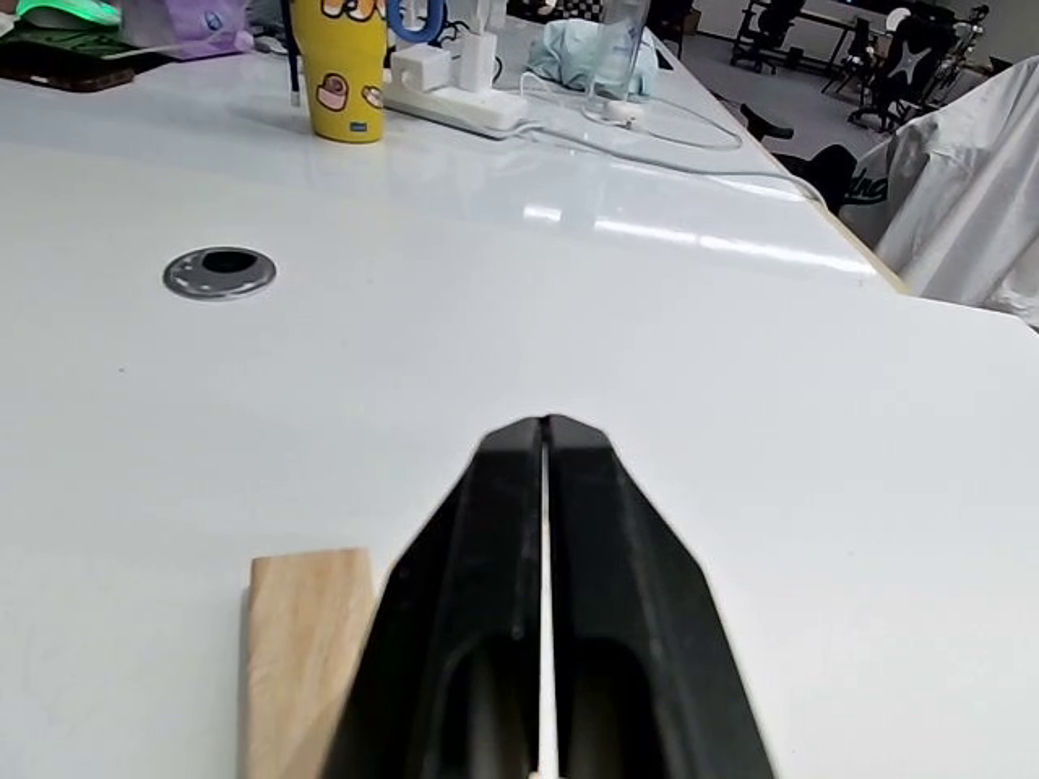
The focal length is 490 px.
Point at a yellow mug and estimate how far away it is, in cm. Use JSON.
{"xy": [341, 33], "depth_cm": 42.6}
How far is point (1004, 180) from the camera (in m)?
0.922
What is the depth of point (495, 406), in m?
0.253
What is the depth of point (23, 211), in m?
0.309
